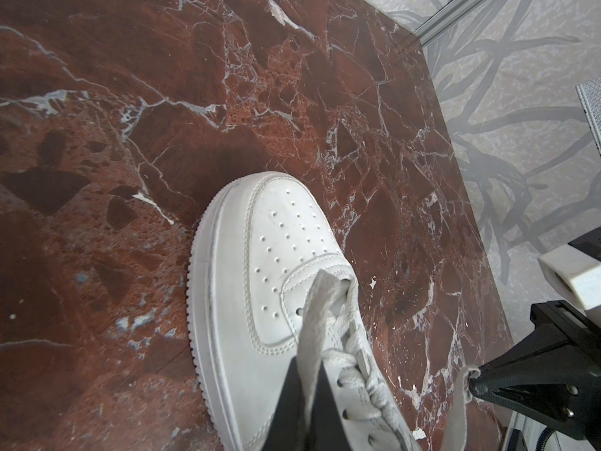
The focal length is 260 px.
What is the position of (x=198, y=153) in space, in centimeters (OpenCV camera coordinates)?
(-7.4, -4.9, 19.5)

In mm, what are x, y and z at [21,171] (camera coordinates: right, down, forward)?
(-138, -25, 134)

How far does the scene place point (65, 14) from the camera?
0.160 metres

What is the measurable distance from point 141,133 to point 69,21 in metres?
0.070

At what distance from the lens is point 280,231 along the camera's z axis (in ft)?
0.526

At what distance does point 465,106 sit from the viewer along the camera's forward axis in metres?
0.601

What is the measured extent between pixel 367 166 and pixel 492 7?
51.4cm

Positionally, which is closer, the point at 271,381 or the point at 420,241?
the point at 271,381

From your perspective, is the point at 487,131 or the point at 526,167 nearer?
the point at 526,167

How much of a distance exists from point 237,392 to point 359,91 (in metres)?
0.357

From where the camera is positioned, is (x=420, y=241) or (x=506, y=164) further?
(x=506, y=164)

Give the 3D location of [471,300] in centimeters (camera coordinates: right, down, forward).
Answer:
(29.7, 12.1, 45.5)

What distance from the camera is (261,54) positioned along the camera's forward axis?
0.842 ft

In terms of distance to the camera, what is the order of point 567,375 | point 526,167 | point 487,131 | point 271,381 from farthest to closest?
point 487,131 > point 526,167 > point 567,375 > point 271,381

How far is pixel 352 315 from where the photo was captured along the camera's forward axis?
0.160 metres

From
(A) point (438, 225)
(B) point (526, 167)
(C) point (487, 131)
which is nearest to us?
(A) point (438, 225)

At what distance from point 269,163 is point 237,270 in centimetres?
11.4

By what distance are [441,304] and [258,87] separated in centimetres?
36.1

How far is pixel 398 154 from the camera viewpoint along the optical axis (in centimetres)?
39.7

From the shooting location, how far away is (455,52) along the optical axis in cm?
59.5

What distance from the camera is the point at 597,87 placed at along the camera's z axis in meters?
0.380

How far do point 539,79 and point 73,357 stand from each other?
0.765 metres

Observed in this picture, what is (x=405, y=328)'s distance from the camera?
0.314 metres
